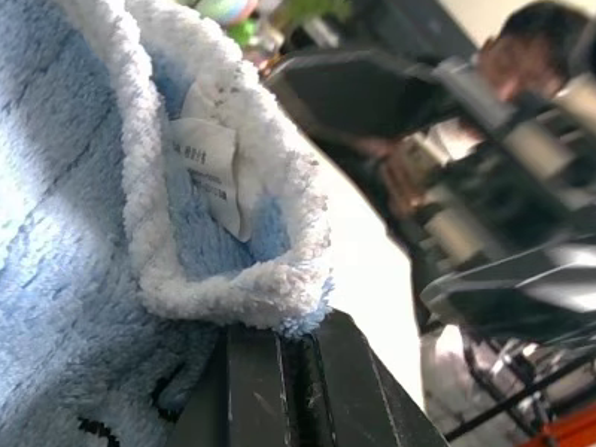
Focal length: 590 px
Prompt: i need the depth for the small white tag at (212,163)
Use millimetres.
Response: Roughly 100 mm from the viewpoint.

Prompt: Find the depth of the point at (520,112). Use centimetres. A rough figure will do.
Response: 18 cm or so.

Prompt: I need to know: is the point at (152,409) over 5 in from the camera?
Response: No.

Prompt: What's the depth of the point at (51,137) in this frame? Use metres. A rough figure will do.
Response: Around 0.10 m.

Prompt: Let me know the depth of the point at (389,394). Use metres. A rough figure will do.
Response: Looks like 0.07 m.

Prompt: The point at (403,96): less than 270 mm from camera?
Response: Yes.

